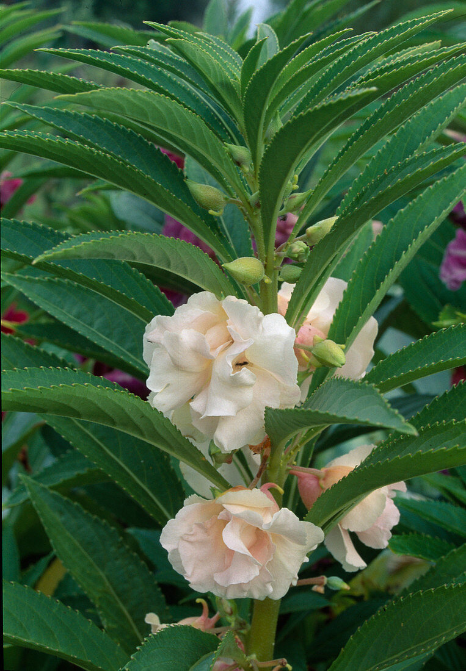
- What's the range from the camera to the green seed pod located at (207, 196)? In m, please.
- roughly 0.282 m
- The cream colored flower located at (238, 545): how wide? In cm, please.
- roughly 4.2 cm
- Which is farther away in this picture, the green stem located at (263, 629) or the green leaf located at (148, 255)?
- the green stem
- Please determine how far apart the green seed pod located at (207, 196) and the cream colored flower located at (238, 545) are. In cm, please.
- roughly 10.1 cm
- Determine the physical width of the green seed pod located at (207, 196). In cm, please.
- roughly 0.7 cm
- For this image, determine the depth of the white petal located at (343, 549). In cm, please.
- roughly 29.8 cm
